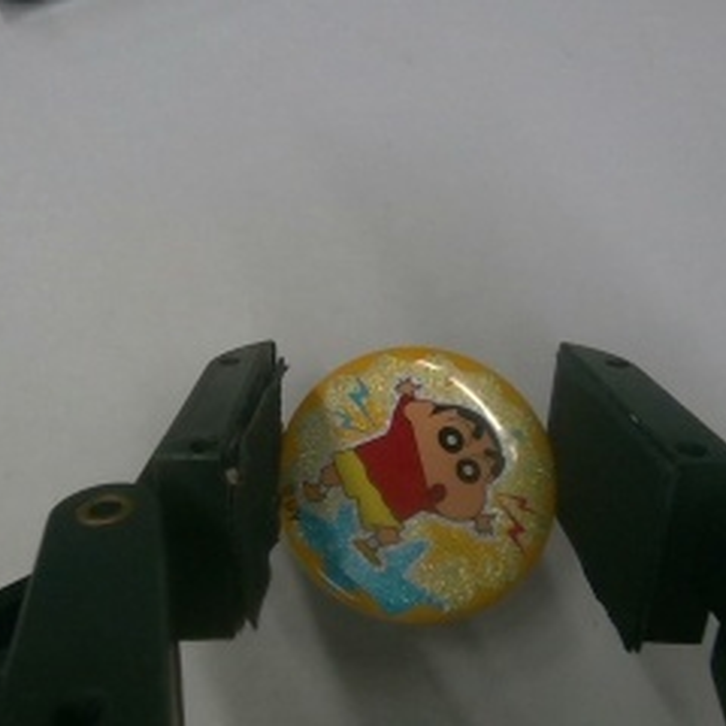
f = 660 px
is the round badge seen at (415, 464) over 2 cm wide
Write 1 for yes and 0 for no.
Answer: 1
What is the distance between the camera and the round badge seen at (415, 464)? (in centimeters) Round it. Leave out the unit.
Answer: 9
